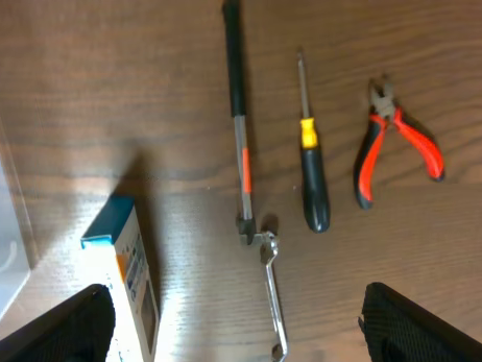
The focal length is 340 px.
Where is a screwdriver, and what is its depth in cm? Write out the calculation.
Pixel: (314, 187)
Edge pixels: (299, 52), (319, 232)
Apparent span = sqrt((319 - 299)^2 + (232 - 52)^2) = 181 px
Physical span ≈ 14.6 cm
Distance from the camera = focal length * physical span / apparent span = 340 * 14.6 / 181 = 27.4 cm
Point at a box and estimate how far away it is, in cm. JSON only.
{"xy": [113, 244], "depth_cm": 21.7}
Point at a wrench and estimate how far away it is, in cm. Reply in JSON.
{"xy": [270, 243], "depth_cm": 30.0}
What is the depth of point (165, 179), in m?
0.28
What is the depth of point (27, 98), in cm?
25.5
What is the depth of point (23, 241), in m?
0.29
